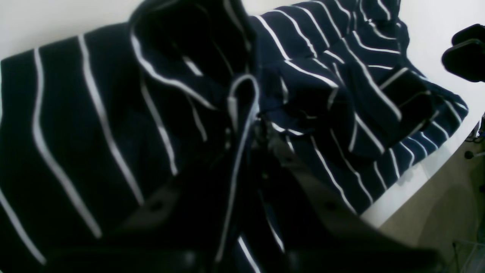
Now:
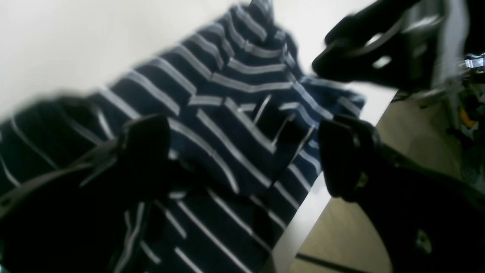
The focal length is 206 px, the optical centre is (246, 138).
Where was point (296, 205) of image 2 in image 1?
[385, 187]
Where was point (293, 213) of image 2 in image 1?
[381, 192]
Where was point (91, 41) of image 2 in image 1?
out of view
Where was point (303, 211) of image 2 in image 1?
[387, 197]
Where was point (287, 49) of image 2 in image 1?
[407, 36]
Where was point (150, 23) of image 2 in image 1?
out of view
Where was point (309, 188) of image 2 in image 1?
[398, 176]
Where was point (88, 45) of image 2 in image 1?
out of view
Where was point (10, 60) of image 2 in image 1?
out of view
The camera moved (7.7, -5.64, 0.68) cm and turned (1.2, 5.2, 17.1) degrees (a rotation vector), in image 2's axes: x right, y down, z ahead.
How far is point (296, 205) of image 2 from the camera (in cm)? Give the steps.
In image 1: (385, 187)
Lens distortion: small
Without the rotation = (385, 187) rotated by (-1.2, -5.2, -17.1) degrees = (368, 150)
Shift in x = 368 - 296 = 72 px
Pixels from centre = 368 - 246 = 122 px
Depth = (focal length * move right - pixels from centre * move ahead) / shift = (206 * 7.7 - 122 * 0.68) / 72 = (1586.2 - 82.96) / 72 = 1503.24 / 72 = 20.9 cm
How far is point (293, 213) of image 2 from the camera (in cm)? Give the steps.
In image 1: (381, 192)
Lens distortion: small
Without the rotation = (381, 192) rotated by (-1.2, -5.2, -17.1) degrees = (366, 156)
Shift in x = 366 - 293 = 73 px
Pixels from centre = 366 - 246 = 120 px
Depth = (focal length * move right - pixels from centre * move ahead) / shift = (206 * 7.7 - 120 * 0.68) / 73 = (1586.2 - 81.6) / 73 = 1504.6 / 73 = 20.6 cm
